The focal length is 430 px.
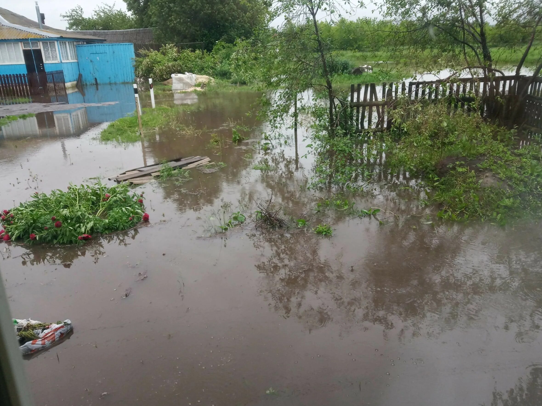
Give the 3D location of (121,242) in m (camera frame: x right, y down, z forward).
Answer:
(-2.02, 0.54, 5.86)

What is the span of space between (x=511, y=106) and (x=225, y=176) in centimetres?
707

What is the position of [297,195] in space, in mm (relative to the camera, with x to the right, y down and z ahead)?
(441, -129, 7245)

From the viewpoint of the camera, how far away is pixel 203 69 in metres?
25.4

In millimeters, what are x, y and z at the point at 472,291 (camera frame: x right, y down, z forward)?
(2071, 913, 4466)

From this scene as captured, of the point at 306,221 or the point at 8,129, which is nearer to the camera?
the point at 306,221

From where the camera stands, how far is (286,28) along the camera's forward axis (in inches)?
362

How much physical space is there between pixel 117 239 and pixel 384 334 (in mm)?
3795

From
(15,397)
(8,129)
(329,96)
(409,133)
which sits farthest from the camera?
(8,129)

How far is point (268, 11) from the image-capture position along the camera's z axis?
966cm

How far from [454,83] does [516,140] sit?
201 centimetres

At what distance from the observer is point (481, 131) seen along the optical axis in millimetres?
8370

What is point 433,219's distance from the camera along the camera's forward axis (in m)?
6.12

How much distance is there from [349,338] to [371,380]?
51 cm

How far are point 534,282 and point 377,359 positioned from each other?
2.15 meters

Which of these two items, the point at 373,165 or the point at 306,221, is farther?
the point at 373,165

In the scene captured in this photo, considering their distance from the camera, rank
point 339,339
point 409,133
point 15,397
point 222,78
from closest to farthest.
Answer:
1. point 15,397
2. point 339,339
3. point 409,133
4. point 222,78

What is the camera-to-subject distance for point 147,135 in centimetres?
1171

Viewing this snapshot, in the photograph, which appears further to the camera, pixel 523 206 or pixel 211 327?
pixel 523 206

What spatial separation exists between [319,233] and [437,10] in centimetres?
694

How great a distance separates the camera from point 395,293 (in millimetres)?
4491

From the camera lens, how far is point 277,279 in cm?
487

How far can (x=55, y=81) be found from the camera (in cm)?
2287
